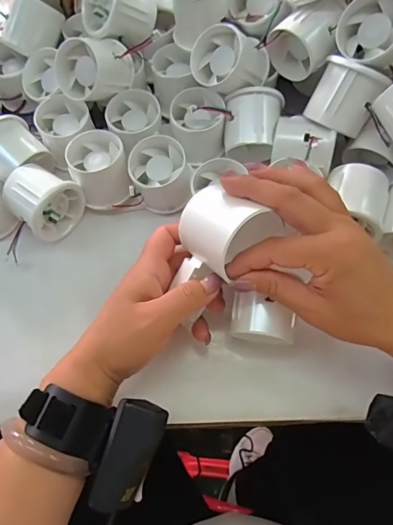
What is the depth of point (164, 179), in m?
0.354
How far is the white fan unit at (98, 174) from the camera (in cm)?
38.6
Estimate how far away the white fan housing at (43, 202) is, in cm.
37.7
